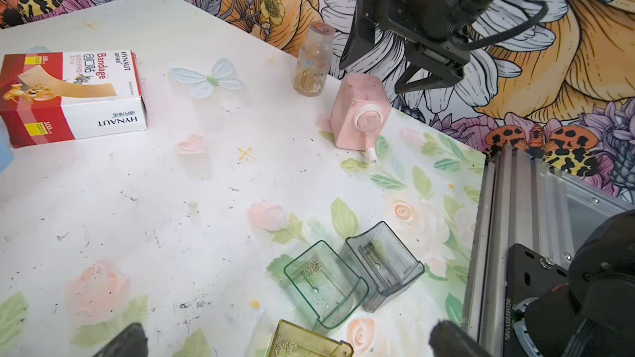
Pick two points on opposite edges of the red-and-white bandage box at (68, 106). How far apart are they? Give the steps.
True size ≈ 10.8 cm
Opposite edges: (61, 52), (73, 140)
Size in pixels = √((73 − 61)² + (140 − 52)²) = 89 px
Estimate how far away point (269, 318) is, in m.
0.25
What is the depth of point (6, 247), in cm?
24.8
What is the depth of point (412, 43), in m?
0.29
